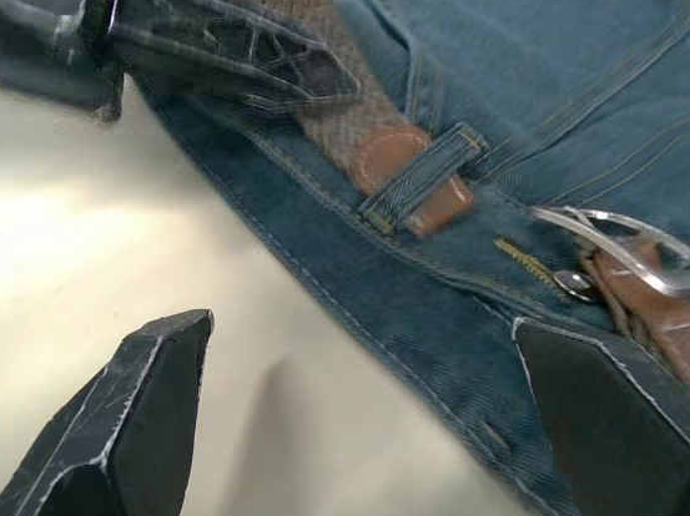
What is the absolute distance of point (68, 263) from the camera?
0.146 meters

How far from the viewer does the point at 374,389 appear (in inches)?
5.06

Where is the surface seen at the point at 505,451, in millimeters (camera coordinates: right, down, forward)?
(39, 47, 117)

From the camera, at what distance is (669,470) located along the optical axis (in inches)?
2.47

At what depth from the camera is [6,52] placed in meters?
0.123

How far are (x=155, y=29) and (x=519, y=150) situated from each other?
0.401 feet

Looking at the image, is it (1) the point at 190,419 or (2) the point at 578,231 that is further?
(2) the point at 578,231

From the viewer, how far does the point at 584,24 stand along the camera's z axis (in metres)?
0.231

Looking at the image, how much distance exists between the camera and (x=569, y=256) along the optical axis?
0.145 m

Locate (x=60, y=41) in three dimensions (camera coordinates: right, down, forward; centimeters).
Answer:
(-7.2, -5.5, 12.2)

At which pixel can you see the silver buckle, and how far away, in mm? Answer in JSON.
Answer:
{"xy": [625, 243], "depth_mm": 140}

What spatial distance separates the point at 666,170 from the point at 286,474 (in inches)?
6.23

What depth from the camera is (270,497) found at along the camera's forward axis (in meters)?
0.112

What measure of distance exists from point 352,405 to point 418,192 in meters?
0.070

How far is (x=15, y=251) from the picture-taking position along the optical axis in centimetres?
14.7

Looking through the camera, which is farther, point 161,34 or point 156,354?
point 161,34

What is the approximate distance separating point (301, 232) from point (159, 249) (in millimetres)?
44

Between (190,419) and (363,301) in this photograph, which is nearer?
(190,419)
